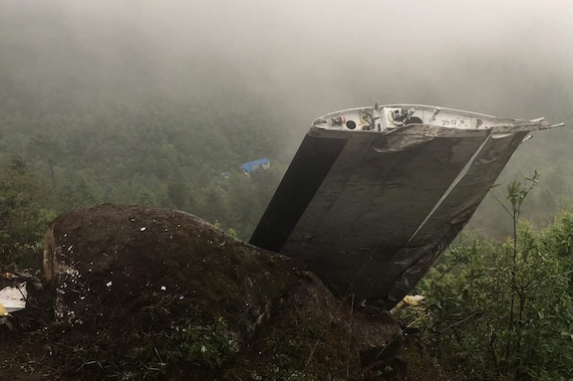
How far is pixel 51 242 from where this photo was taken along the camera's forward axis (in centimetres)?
622

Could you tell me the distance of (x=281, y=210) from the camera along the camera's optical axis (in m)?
5.88

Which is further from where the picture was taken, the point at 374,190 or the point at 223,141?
the point at 223,141

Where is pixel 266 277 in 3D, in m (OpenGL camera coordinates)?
(-0.22, -0.95, -5.79)

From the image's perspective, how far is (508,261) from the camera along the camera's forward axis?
199 inches

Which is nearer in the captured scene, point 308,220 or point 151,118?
point 308,220

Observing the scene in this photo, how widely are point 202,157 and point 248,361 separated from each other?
51382 mm

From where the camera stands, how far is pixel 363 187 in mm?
5416

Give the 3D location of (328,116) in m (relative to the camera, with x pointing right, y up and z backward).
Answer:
(0.40, 0.70, -4.97)

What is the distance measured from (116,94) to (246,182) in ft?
120

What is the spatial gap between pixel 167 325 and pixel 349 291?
94.9 inches

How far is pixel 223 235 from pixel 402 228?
2.07 metres

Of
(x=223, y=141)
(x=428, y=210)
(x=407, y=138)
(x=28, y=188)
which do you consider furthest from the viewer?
(x=223, y=141)

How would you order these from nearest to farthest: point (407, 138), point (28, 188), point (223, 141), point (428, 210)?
1. point (407, 138)
2. point (428, 210)
3. point (28, 188)
4. point (223, 141)

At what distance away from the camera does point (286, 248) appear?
6442 mm

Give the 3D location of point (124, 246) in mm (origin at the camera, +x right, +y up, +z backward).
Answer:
(-1718, -589, -5599)

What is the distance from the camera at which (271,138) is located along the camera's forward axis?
63.2 m

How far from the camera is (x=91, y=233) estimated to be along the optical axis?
5863mm

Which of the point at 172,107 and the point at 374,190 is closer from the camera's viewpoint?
the point at 374,190

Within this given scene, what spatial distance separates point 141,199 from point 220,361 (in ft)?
99.5

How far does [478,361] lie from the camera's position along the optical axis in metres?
4.95

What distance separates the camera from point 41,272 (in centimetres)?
982

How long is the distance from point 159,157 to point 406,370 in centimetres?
4735
